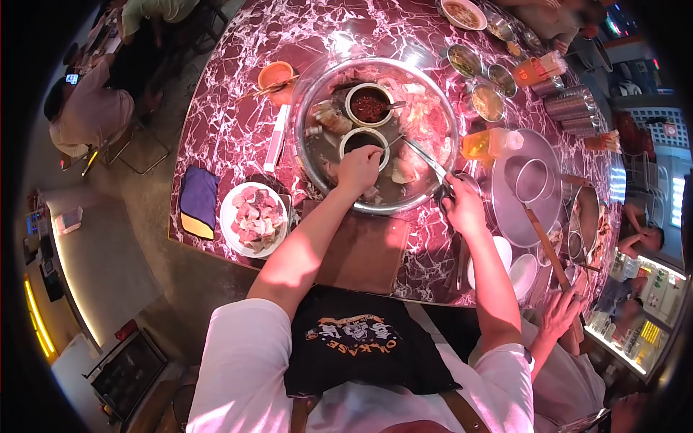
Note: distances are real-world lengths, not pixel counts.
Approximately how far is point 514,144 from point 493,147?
6.6 centimetres

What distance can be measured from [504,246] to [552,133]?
0.553m

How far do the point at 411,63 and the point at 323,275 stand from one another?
0.652 meters

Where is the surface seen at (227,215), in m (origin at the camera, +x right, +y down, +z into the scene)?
(-0.322, -0.023, 0.472)

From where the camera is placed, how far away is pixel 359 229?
0.580 m

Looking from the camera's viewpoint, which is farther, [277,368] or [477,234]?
[477,234]

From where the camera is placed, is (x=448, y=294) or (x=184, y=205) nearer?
(x=184, y=205)

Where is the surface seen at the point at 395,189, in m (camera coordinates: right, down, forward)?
(0.093, -0.096, 0.578)

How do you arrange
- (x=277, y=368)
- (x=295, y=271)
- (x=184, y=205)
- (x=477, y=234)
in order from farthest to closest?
(x=184, y=205) → (x=477, y=234) → (x=295, y=271) → (x=277, y=368)

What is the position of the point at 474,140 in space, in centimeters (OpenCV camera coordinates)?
(31.4, -23.3, 52.2)

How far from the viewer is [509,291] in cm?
35.3

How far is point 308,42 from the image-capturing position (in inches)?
18.23

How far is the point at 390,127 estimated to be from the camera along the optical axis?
545 mm

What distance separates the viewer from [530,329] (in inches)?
21.50

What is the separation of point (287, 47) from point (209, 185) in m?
0.456

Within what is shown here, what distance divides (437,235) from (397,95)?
407mm

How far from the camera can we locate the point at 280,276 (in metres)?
0.334

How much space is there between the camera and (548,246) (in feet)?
1.330

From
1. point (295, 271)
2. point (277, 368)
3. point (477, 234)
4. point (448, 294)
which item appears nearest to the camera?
point (277, 368)

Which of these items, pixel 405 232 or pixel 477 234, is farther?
pixel 405 232

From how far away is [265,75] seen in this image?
0.399 m

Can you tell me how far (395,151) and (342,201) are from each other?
9.81 inches

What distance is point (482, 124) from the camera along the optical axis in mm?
556
